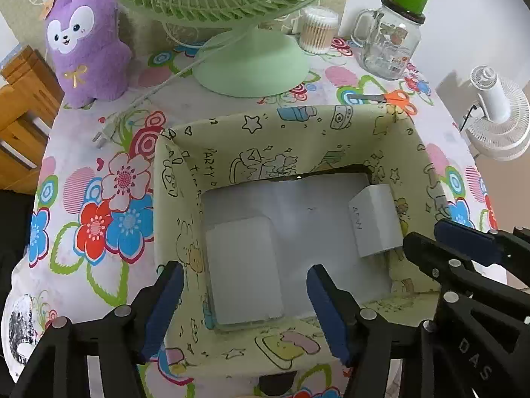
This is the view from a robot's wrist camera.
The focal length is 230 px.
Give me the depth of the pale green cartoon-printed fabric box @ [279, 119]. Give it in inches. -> 5.8
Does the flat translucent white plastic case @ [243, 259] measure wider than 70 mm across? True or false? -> False
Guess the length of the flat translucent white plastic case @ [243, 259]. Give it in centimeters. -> 7.9
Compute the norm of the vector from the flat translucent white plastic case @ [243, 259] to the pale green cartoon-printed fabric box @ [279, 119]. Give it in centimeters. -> 10.3
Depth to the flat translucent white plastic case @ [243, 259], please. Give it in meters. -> 0.170
